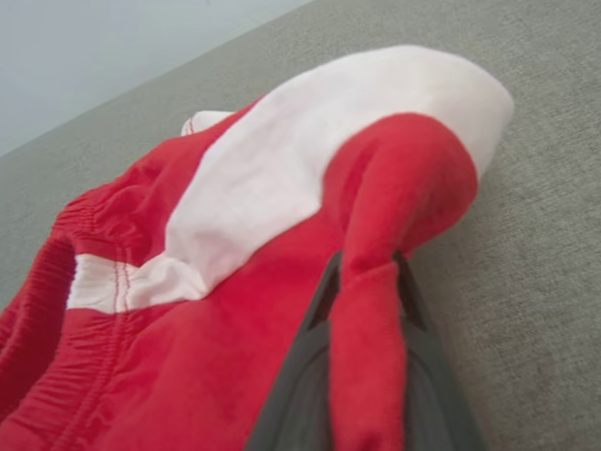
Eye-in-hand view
<question>Which is the closer of the two, the point at column 261, row 66 or the point at column 577, row 424? Return JSON.</question>
<answer>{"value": "point at column 577, row 424"}</answer>
<question>Judging by depth only, is the point at column 181, row 101 nearer to the viewer than the point at column 205, row 7? Return JSON.</question>
<answer>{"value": true}</answer>
<question>depth of the point at column 545, row 228
(in mm) Return JSON.</question>
<answer>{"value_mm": 126}</answer>
<question>Please verify whether the lens is less than 200 millimetres from the point at column 585, row 389. Return JSON.</question>
<answer>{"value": true}</answer>
